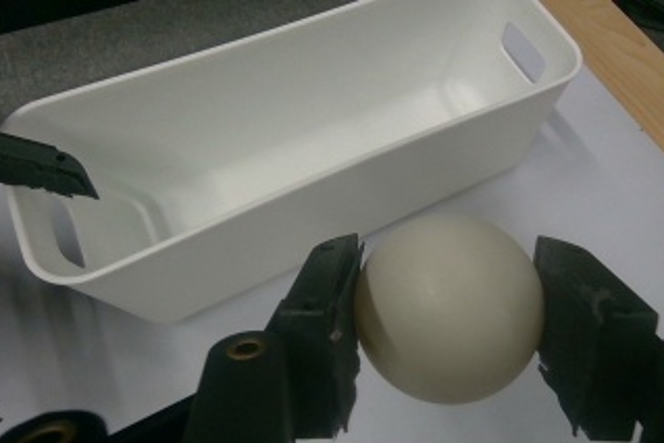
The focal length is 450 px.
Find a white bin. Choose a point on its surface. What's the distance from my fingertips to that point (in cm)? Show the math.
Where the fingertips would meet: pixel (436, 275), depth ≈ 11.2 cm
White bin: pixel (259, 148), depth ≈ 30.3 cm
Ahead = object depth - fingertip depth = 30.3 - 11.2 = 19.1 cm
Right of the fingertips ≈ -10.4 cm
Down from the fingertips ≈ -7.4 cm
Total distance = √(ahead² + right² + down²) = √(19.1² + (-10.4)² + (-7.4)²) = 23.0 cm
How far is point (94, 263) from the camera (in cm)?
22.1
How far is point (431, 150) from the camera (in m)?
0.23
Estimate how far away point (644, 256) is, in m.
0.30
